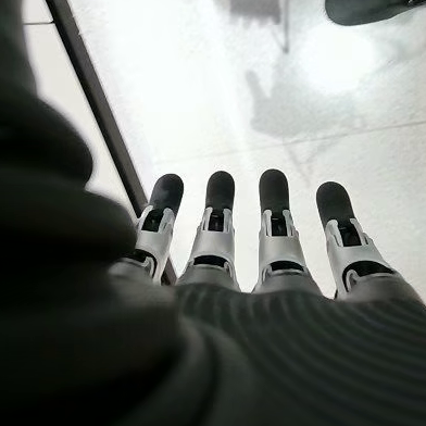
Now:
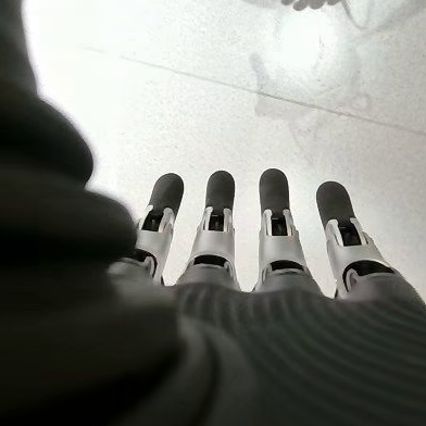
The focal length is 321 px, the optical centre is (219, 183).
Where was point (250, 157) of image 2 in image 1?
[414, 185]
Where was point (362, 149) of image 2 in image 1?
out of view
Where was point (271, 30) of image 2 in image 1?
[402, 54]
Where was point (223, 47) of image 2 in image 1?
[352, 90]
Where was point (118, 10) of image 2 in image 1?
[234, 101]
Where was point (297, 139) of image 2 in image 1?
out of view
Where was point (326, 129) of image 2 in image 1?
out of view
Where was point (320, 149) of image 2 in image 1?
out of view
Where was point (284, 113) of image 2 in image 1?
out of view
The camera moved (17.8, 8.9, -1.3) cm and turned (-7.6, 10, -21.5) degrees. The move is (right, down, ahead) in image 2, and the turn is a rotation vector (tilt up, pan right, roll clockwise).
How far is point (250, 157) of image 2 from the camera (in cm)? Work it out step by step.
In image 1: (414, 185)
Lens distortion: small
Corrected for the turn = (414, 185) rotated by (7.6, -10, 21.5) degrees = (339, 200)
Shift in x = 339 - 250 = 89 px
Pixels from centre = 339 - 219 = 120 px
Depth = (focal length * move right - pixels from centre * move ahead) / shift = (321 * 17.8 - 120 * (-1.3)) / 89 = (5713.8 - (-156)) / 89 = 5869.8 / 89 = 66.0 cm
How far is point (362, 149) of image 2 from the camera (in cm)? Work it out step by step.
In image 1: out of view, so can't triangulate
Depth by eye ~ 58.9 cm
